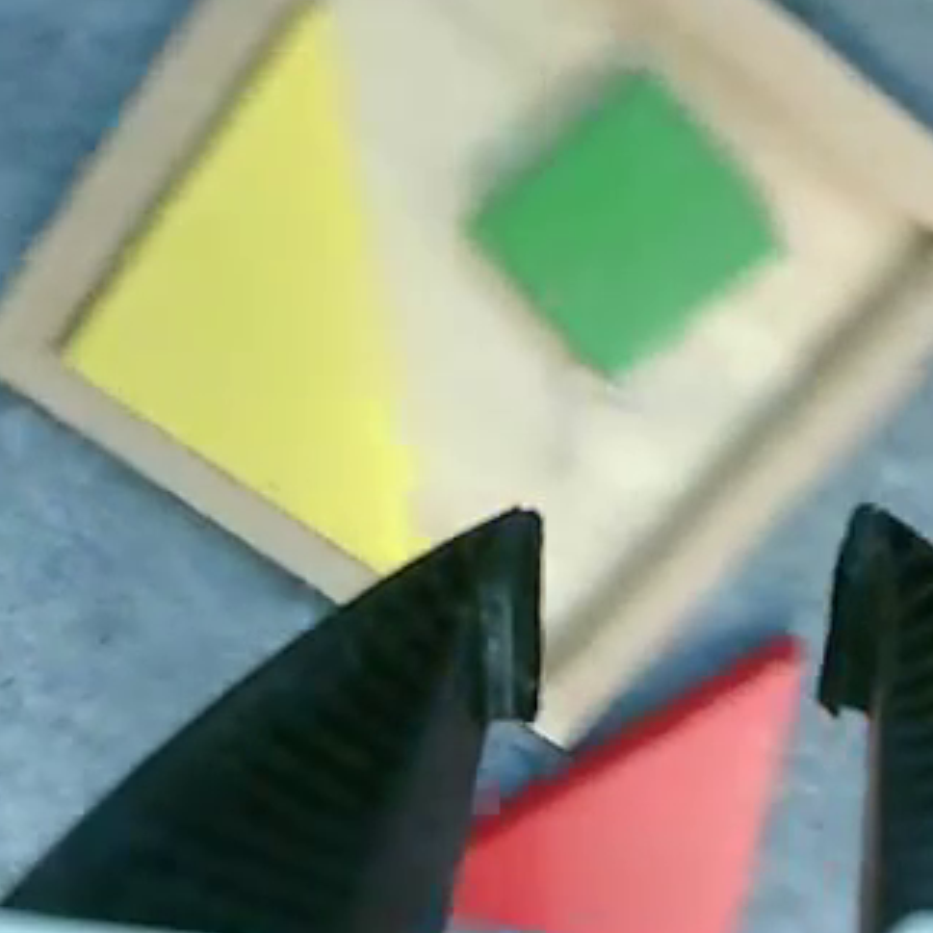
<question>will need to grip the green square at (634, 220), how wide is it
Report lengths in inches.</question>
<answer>1.5</answer>
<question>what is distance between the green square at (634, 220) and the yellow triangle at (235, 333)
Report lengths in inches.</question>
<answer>2.6</answer>
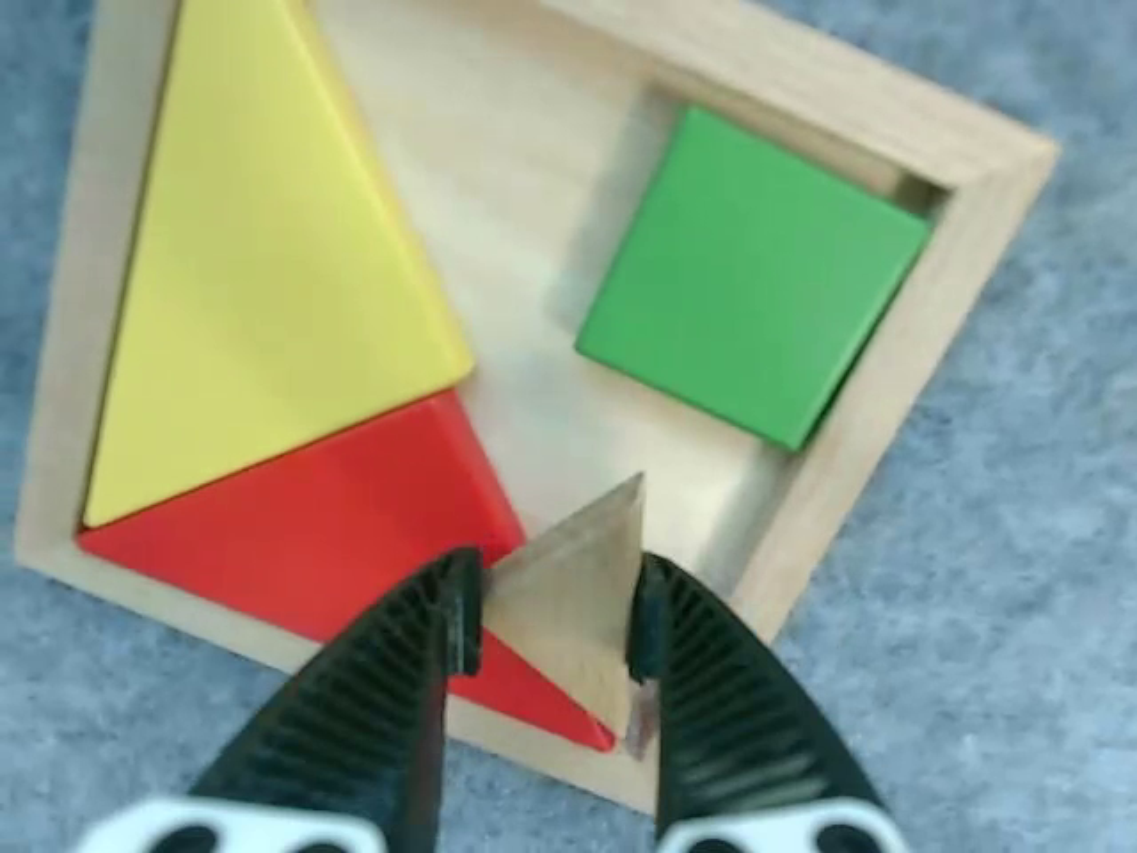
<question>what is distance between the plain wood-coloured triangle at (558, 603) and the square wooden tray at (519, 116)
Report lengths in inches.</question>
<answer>2.7</answer>
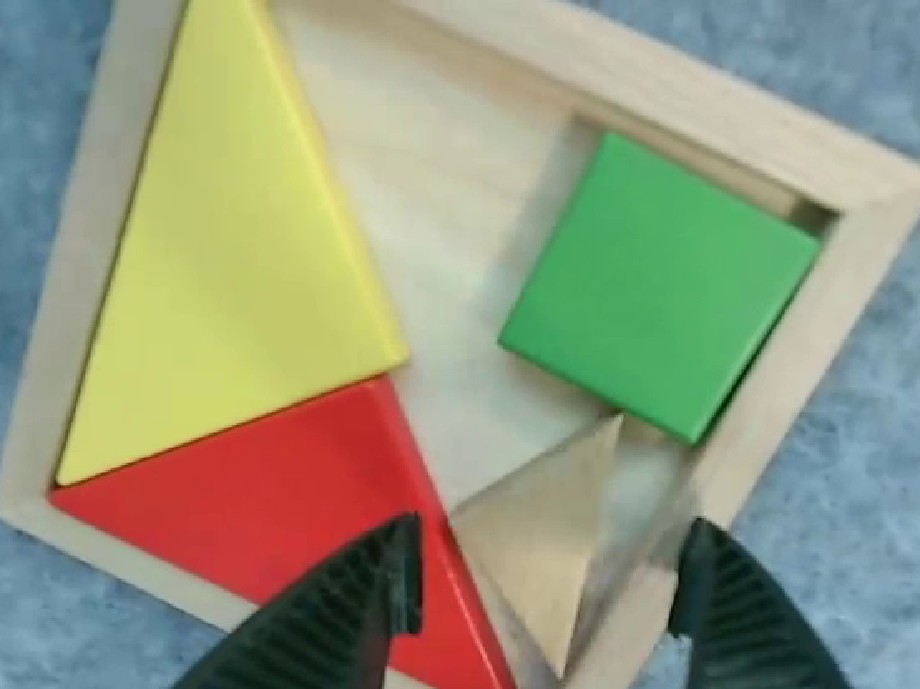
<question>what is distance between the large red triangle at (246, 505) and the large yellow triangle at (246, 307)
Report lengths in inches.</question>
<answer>1.4</answer>
